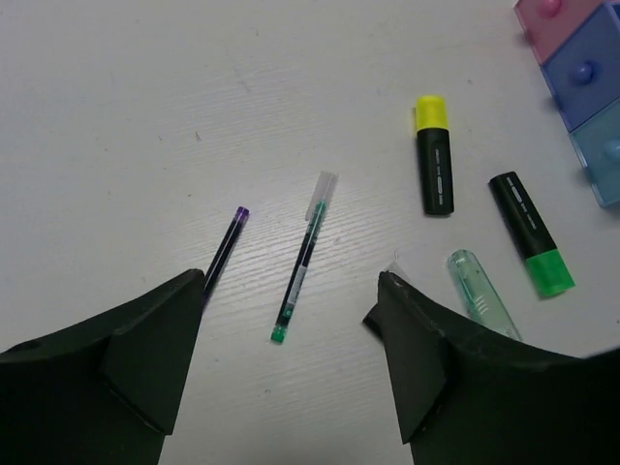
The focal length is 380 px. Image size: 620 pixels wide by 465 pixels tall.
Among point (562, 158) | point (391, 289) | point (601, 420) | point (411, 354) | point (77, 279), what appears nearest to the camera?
point (601, 420)

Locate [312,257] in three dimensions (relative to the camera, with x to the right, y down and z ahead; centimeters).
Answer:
(0.8, 1.7, 30.0)

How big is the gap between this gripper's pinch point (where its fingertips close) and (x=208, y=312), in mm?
154

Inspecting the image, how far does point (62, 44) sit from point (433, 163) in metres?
0.342

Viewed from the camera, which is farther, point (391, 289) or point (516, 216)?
point (516, 216)

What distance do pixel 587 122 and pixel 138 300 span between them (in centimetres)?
38.9

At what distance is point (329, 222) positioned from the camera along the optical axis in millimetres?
308

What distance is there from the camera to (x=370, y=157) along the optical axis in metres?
0.326

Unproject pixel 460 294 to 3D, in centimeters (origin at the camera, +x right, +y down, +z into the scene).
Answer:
(12.5, 4.6, 30.0)

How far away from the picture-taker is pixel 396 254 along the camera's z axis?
12.01 inches

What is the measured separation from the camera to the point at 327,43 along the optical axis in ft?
1.163

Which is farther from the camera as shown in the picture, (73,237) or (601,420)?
(73,237)

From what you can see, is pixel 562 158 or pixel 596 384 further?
pixel 562 158

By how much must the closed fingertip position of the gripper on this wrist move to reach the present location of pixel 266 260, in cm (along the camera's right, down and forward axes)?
(-2.2, 0.2, 14.7)

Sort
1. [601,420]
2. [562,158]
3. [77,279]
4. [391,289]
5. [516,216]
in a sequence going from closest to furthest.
1. [601,420]
2. [391,289]
3. [77,279]
4. [516,216]
5. [562,158]

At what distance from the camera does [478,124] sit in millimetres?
343

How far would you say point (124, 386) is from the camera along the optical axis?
0.087m

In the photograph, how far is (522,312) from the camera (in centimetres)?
29.9

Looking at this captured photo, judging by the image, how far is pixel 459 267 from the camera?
299 millimetres

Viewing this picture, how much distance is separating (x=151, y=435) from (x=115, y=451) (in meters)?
0.019

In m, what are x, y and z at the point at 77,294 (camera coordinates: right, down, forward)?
(-0.168, 0.043, 0.280)

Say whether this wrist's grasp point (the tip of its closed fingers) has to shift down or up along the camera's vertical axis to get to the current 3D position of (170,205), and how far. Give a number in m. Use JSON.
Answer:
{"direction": "up", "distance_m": 0.041}

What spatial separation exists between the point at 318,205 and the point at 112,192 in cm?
16.5

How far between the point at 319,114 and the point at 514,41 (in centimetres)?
21.7

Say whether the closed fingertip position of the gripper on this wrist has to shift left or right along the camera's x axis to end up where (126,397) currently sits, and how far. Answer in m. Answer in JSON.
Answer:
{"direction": "left", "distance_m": 0.036}

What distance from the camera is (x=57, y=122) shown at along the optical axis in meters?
0.315

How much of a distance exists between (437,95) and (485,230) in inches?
5.18
